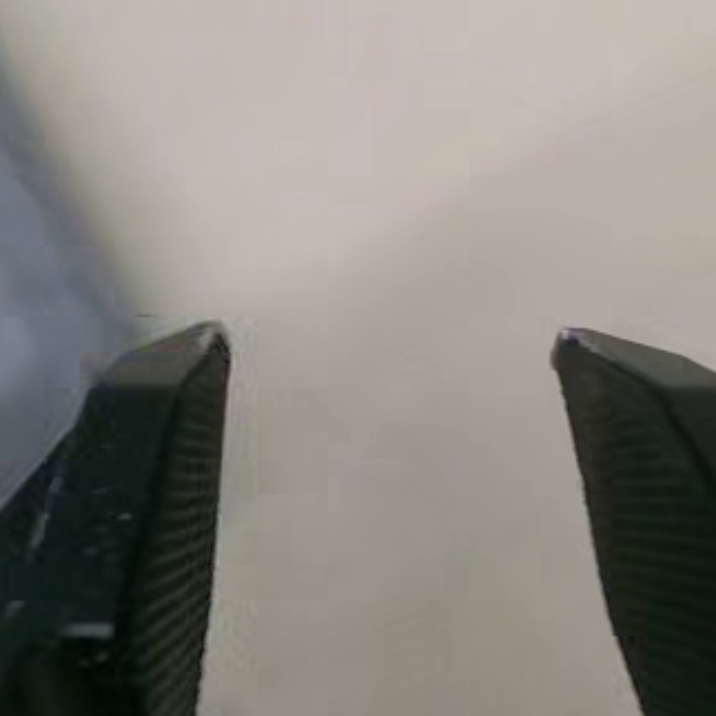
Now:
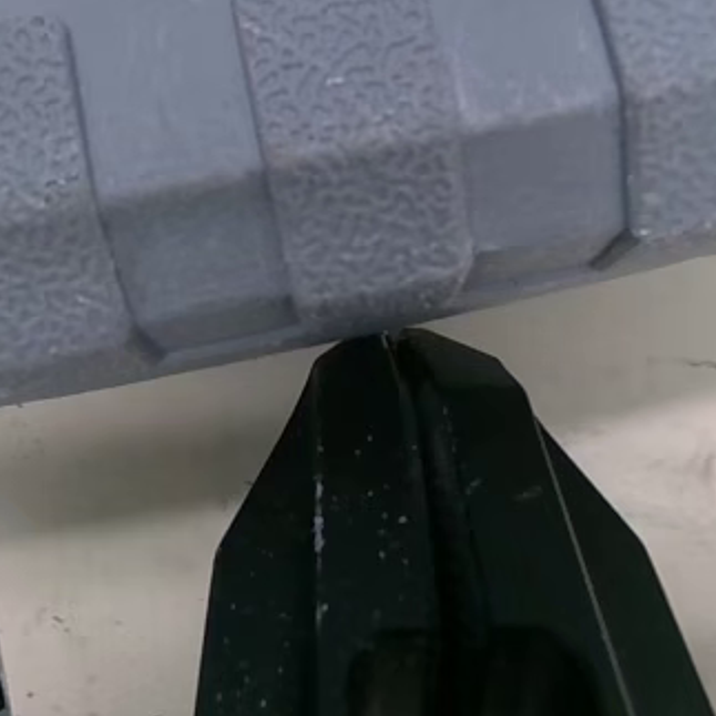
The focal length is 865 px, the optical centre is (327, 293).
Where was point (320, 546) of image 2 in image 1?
on the gripper
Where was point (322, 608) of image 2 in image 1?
on the gripper
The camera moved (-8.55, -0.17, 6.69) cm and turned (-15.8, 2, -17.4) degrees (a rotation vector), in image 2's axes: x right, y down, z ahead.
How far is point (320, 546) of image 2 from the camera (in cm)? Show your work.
Match in image 1: it moves with the camera, so can't triangulate
Depth by eye ~ 6.0 cm
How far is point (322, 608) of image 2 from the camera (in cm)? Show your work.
Match in image 1: it moves with the camera, so can't triangulate
Depth by eye ~ 5.7 cm
